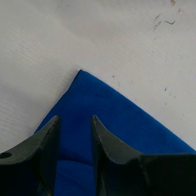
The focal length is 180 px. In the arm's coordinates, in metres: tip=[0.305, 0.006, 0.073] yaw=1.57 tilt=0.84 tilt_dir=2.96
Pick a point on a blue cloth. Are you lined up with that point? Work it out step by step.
Blue cloth: at (119, 110)
Where the gripper would land if it went straight down: (67, 108)
Offset right in the image ≈ 0.064 m
Offset up in the image ≈ -0.004 m
Image right, in the arm's axes = (cos(yaw), sin(yaw)) = (cos(1.57), sin(1.57)) = (0.001, 1.000)
Image up, in the arm's axes = (-sin(yaw), cos(yaw)) = (-1.000, 0.001)
Move = offset right * image right + offset up * image up = 0.064 * (0.001, 1.000) + (-0.004) * (-1.000, 0.001) = (0.004, 0.064) m
New position = tip + move = (0.305, 0.006) + (0.004, 0.064) = (0.309, 0.070) m
Length of the move = sqrt(0.004^2 + 0.064^2) = 0.064 m
Lined up (within 0.02 m)? 0.064 >= 0.02, so no
